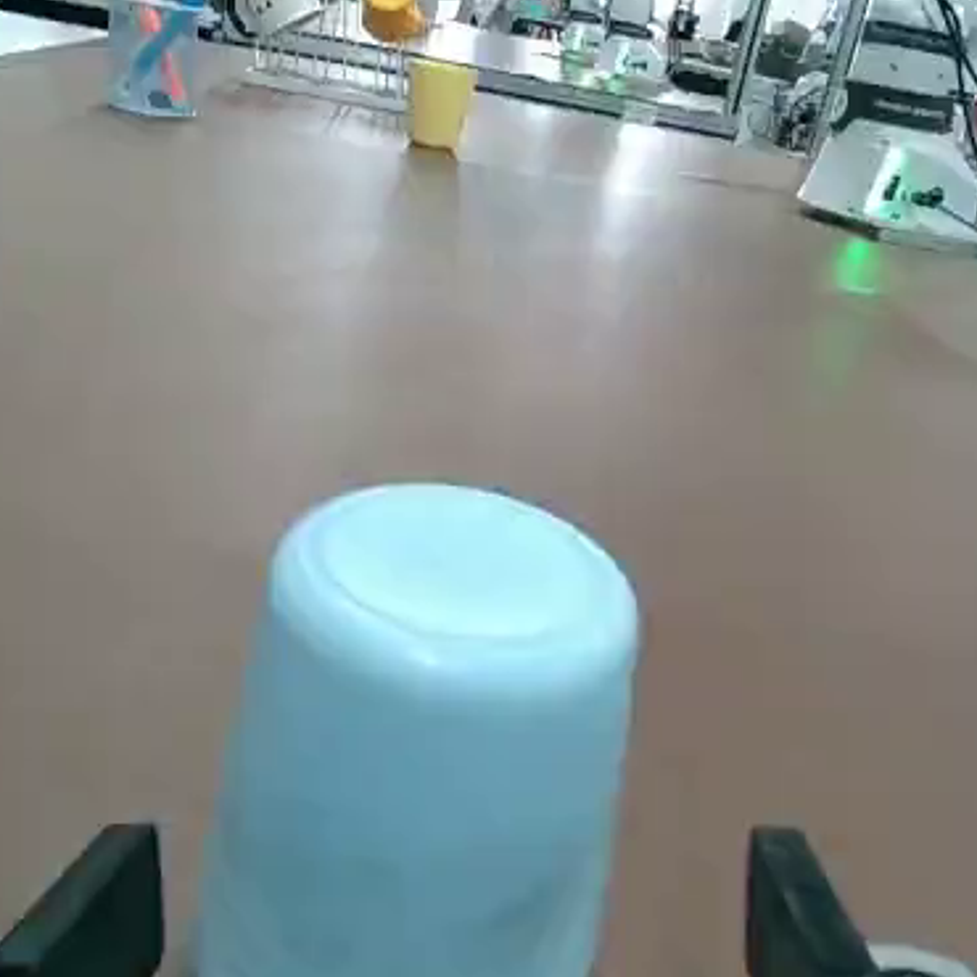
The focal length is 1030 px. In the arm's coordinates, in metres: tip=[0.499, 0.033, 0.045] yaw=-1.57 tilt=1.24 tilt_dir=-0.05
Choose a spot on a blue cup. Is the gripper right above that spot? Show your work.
Blue cup: pixel (418, 798)
Where the gripper would land: (460, 843)
Gap right in the picture ≈ -0.007 m
Gap up in the picture ≈ -0.008 m, after correcting for the viewing angle (in raw pixels, the point is above the landing spot)
Picture right, in the arm's axes = (cos(yaw), sin(yaw)) = (cos(-1.57), sin(-1.57)) = (0.001, -1.000)
Picture up, in the arm's axes = (-sin(yaw), cos(yaw)) = (1.000, 0.001)
Move = gap right × picture right + gap up × picture up = -0.007 × (0.001, -1.000) + (-0.008) × (1.000, 0.001) = (-0.008, 0.007) m
Target = tip + move = (0.499, 0.033) + (-0.008, 0.007) = (0.491, 0.040) m
Length of the move = √((-0.008)² + 0.007²) = 0.011 m
Lined up (within 0.02 m)? 0.011 < 0.02, so yes
